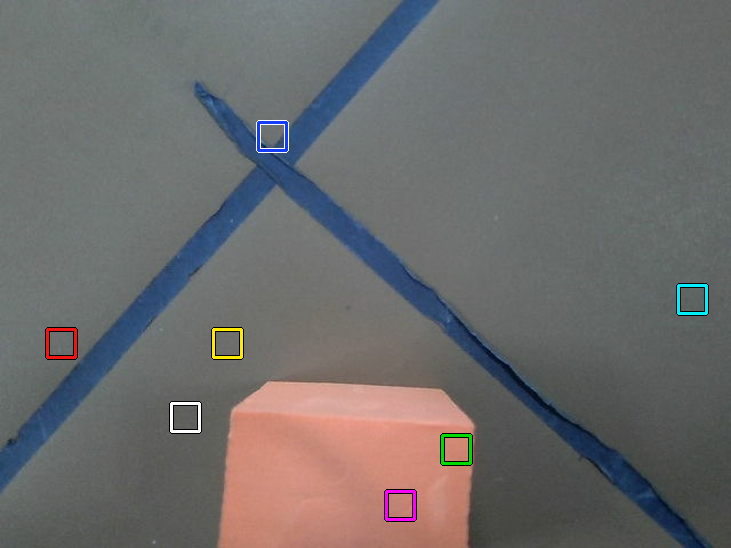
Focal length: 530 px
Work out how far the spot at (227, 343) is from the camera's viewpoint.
18.8 centimetres
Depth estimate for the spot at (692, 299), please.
19.2 centimetres
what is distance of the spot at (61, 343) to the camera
18.6 centimetres
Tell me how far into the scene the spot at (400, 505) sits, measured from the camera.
12.5 centimetres
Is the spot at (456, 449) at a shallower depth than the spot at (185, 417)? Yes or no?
yes
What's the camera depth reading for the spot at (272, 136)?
19.0 centimetres
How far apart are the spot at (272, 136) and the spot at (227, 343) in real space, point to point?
7.5 centimetres
